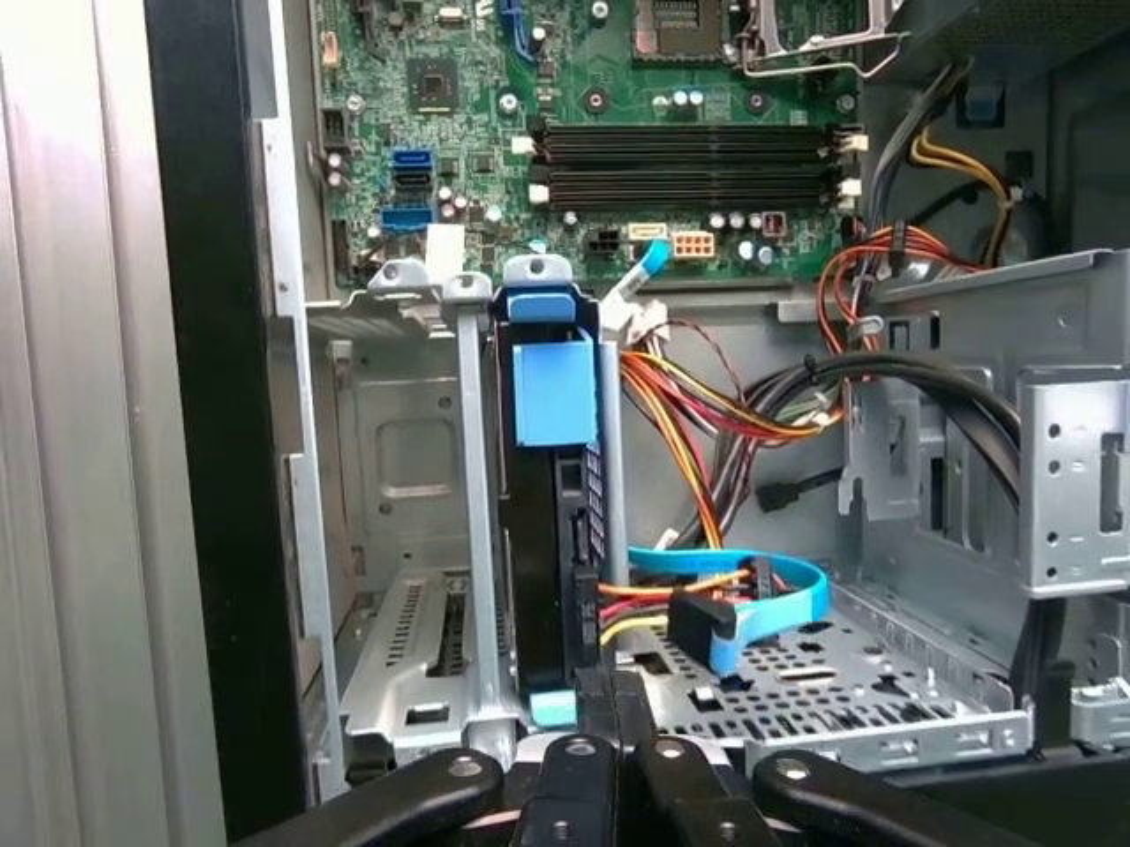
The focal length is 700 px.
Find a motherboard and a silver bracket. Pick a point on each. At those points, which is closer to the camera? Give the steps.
Motherboard: at (583, 131), depth ≈ 30.5 cm
Silver bracket: at (1077, 459), depth ≈ 19.2 cm
Depths: 19.2 < 30.5
Closer to the camera: silver bracket
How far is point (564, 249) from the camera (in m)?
0.312
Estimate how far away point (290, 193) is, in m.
0.158
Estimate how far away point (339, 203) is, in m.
0.300
